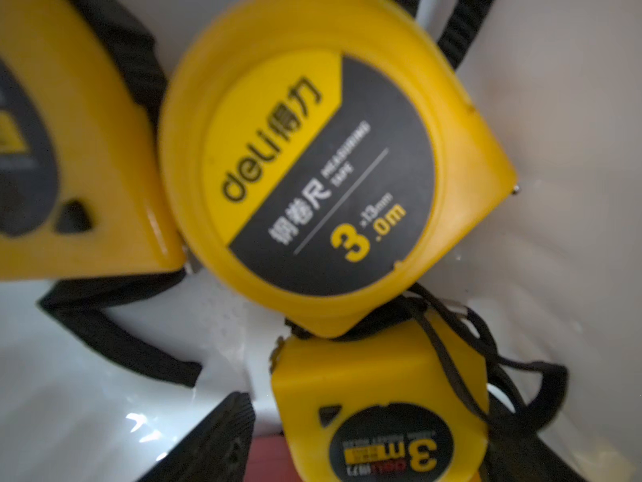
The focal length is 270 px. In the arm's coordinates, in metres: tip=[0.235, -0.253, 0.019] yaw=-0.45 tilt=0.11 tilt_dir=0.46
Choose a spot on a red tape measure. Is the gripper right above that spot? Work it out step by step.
Red tape measure: at (267, 458)
Spot straight below the gripper: (360, 404)
Offset right in the picture ≈ -0.036 m
Offset up in the picture ≈ -0.023 m
Picture right, in the arm's axes = (cos(yaw), sin(yaw)) = (cos(-0.45), sin(-0.45)) = (0.900, -0.435)
Picture up, in the arm's axes = (-sin(yaw), cos(yaw)) = (0.435, 0.900)
Move = offset right × picture right + offset up × picture up = -0.036 × (0.900, -0.435) + (-0.023) × (0.435, 0.900) = (-0.042, -0.005) m
Target = tip + move = (0.235, -0.253) + (-0.042, -0.005) = (0.193, -0.258) m
Length of the move = √((-0.042)² + (-0.005)²) = 0.042 m
Lined up (within 0.02 m)? 0.042 ≥ 0.02, so no
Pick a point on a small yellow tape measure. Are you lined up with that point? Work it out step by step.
Small yellow tape measure: at (380, 417)
Spot straight below the gripper: (360, 404)
Offset right in the picture ≈ 0.004 m
Offset up in the picture ≈ 0.017 m (as if seen from straight overhead; perspective puts the point's pixel below the landing spot)
Picture right, in the arm's axes = (cos(yaw), sin(yaw)) = (cos(-0.45), sin(-0.45)) = (0.900, -0.435)
Picture up, in the arm's axes = (-sin(yaw), cos(yaw)) = (0.435, 0.900)
Move = offset right × picture right + offset up × picture up = 0.004 × (0.900, -0.435) + 0.017 × (0.435, 0.900) = (0.011, 0.014) m
Target = tip + move = (0.235, -0.253) + (0.011, 0.014) = (0.246, -0.239) m
Length of the move = √(0.011² + 0.014²) = 0.018 m
Lined up (within 0.02 m)? 0.018 < 0.02, so yes
